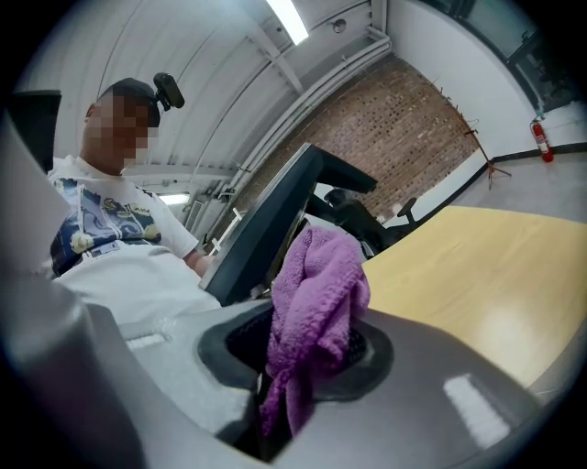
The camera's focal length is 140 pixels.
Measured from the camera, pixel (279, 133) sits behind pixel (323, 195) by 0.30m.
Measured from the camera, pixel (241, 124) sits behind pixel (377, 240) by 0.70m.
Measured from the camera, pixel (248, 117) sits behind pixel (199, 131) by 0.32m.
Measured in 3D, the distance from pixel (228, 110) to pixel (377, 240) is 2.18m.
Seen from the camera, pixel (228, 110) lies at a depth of 1.32m.
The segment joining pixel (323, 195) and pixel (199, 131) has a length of 1.78m.
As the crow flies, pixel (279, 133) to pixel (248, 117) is 0.53m.
